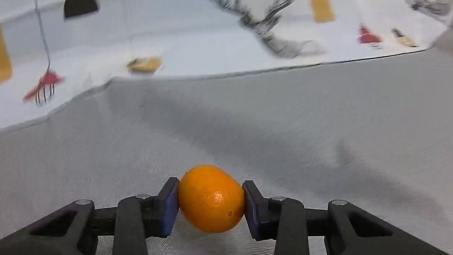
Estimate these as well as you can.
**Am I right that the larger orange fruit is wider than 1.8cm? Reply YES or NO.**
YES

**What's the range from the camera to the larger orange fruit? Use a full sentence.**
The larger orange fruit appears at a camera distance of 11cm.

